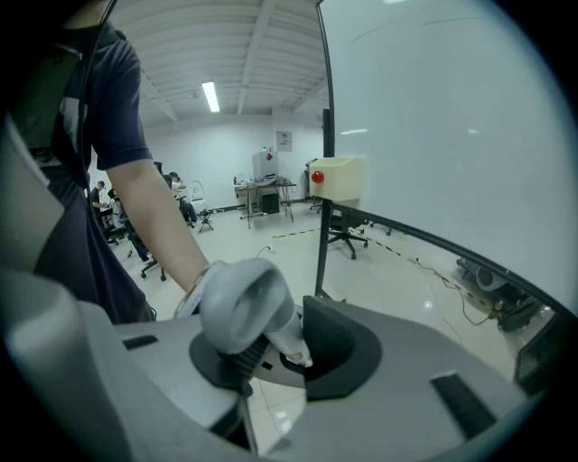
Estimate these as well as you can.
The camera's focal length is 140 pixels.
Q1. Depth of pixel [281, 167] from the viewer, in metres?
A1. 3.94

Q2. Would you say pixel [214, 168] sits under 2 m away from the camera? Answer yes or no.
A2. No

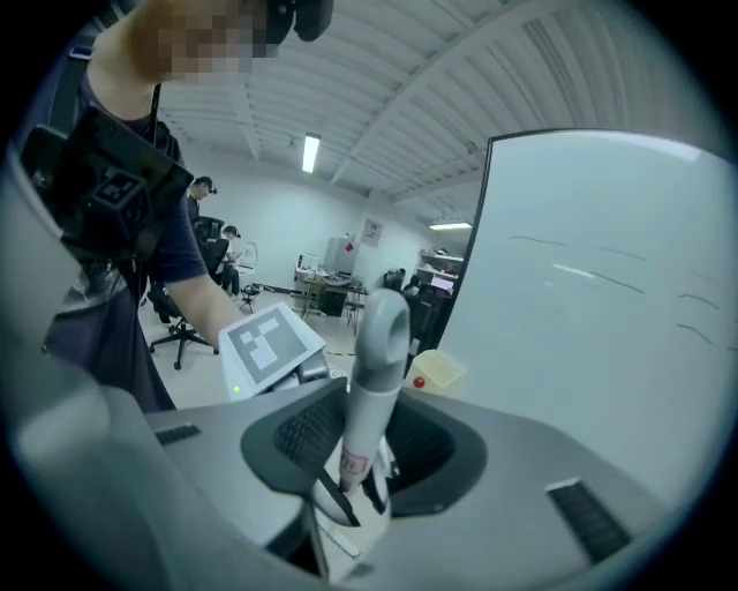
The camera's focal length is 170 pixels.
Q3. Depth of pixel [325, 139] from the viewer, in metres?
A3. 2.27

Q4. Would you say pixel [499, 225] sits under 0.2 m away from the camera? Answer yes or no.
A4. No

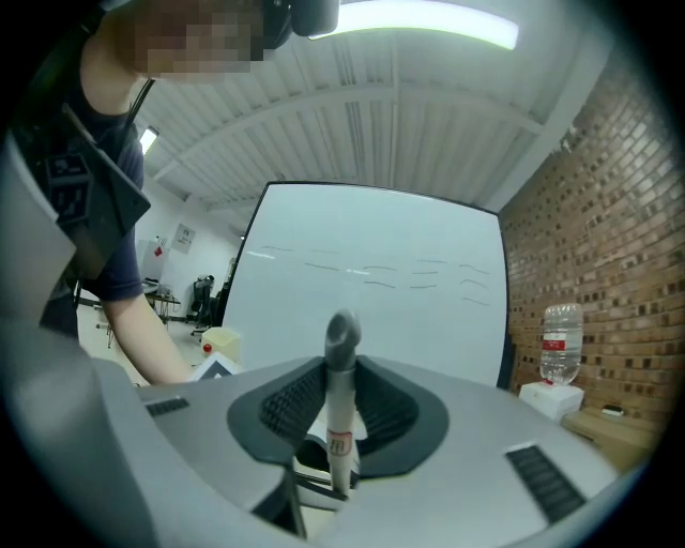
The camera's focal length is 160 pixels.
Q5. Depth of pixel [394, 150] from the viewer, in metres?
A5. 1.55

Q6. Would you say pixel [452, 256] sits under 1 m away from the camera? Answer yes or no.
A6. Yes

